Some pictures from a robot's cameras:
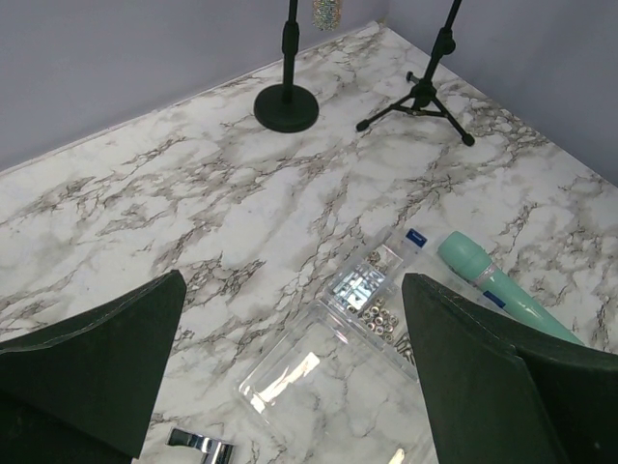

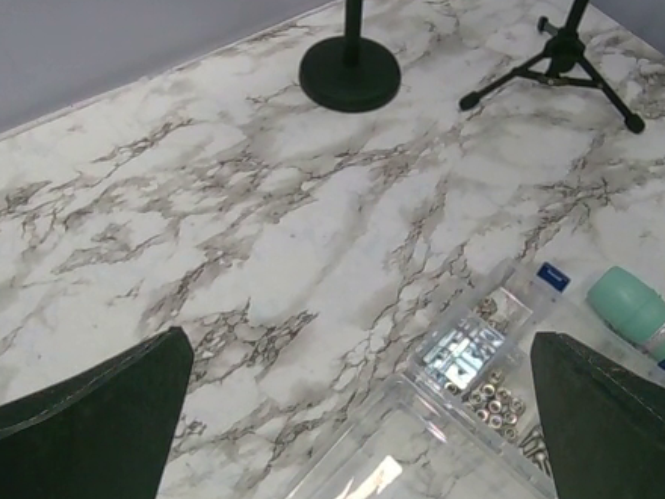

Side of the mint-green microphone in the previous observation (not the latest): right.
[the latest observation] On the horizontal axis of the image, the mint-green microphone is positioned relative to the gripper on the right.
